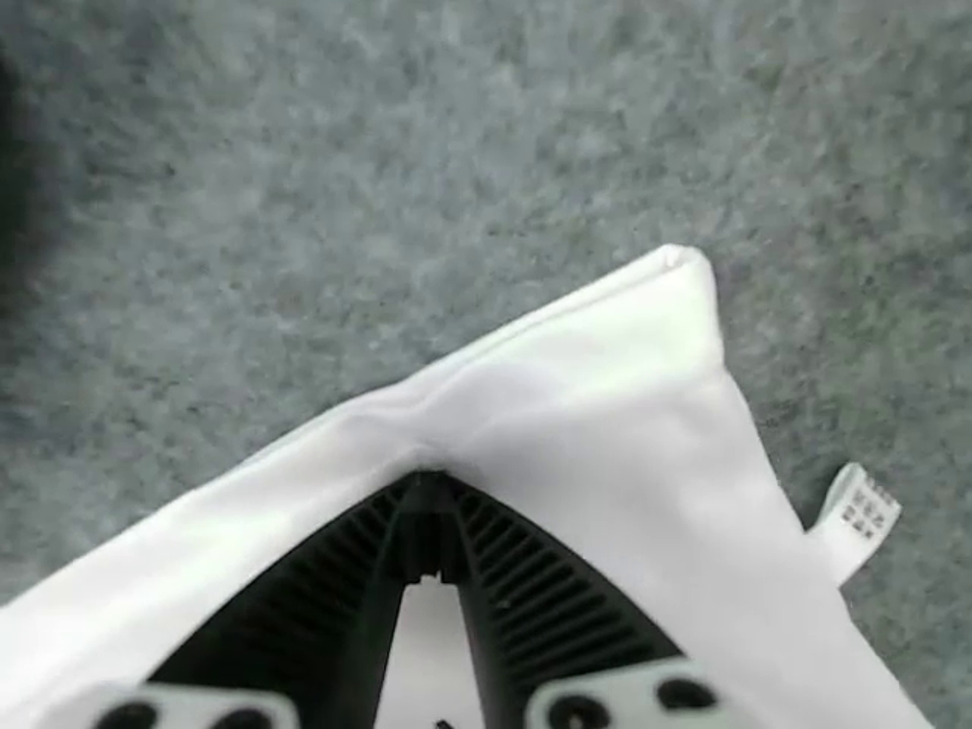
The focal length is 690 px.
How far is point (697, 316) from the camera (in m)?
0.11
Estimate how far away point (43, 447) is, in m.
0.12
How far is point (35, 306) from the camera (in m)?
0.11
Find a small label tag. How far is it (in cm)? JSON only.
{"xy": [855, 509], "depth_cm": 12.1}
